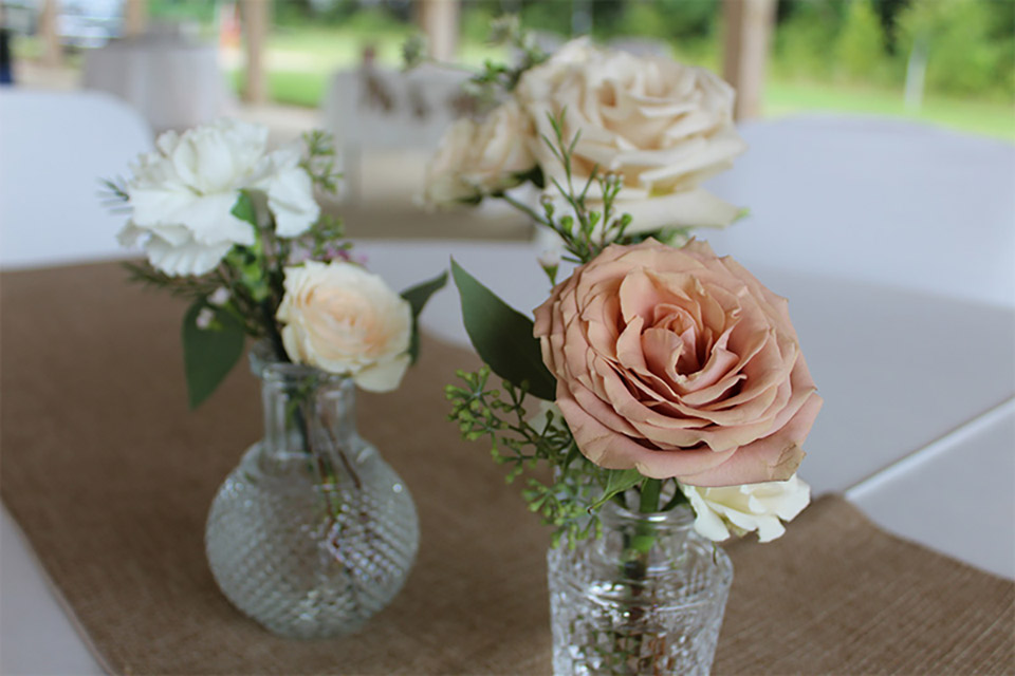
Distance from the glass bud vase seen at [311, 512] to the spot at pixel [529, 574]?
10.3cm
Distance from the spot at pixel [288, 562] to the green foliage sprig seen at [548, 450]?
13.4cm
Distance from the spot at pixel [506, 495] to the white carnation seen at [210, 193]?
22.5cm
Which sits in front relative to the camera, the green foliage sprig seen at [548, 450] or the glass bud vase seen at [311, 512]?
the green foliage sprig
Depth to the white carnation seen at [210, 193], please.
53.5cm
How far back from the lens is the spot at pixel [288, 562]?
56.3cm
